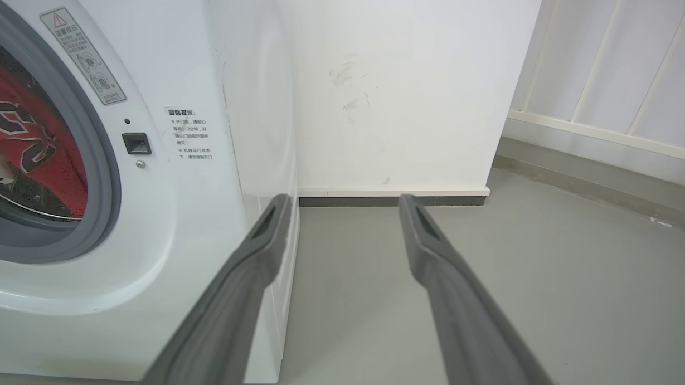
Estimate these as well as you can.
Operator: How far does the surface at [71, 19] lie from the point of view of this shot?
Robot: The range from the camera to the surface at [71, 19] is 8.3 in.
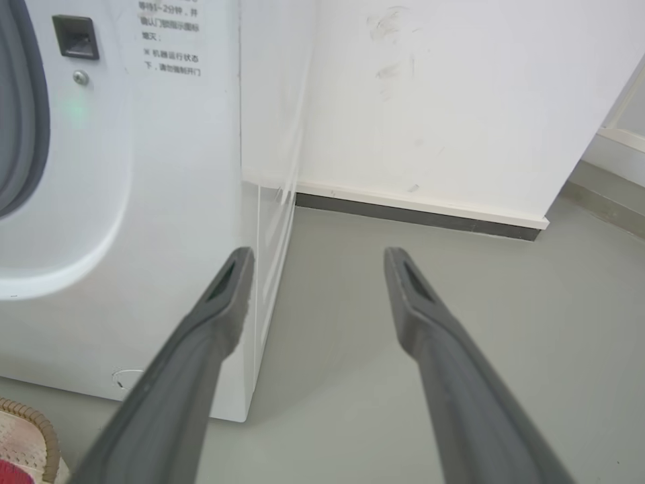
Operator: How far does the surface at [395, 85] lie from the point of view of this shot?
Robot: The range from the camera to the surface at [395, 85] is 29.0 in.
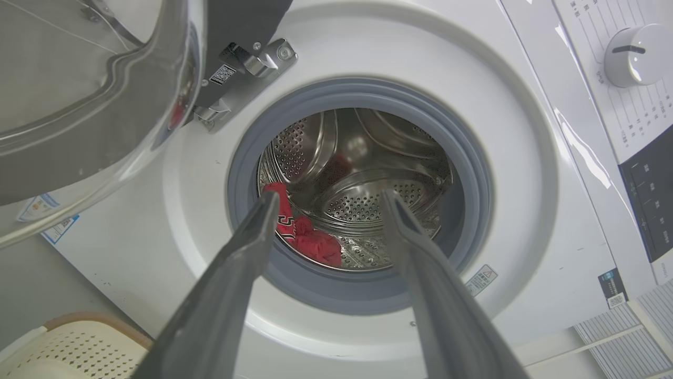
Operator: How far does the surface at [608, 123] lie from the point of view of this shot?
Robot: The range from the camera to the surface at [608, 123] is 10.1 in.
